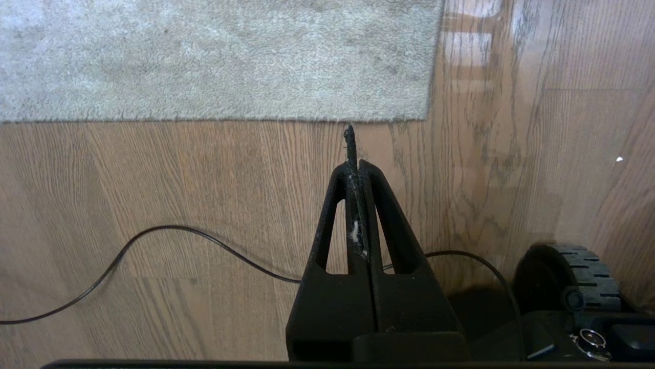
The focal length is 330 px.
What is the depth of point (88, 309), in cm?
61.9
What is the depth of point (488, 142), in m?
0.47
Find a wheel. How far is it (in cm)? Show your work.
Location: (558, 267)
Edges: (513, 279), (611, 277)
Span in pixels = √((611 − 513)² + (279 − 277)²) = 98 px
True span ≈ 14.0 cm
Depth = focal length × true span ÷ span in pixels = 330 × 14.0 ÷ 98 = 47.1 cm
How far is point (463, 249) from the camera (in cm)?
53.9
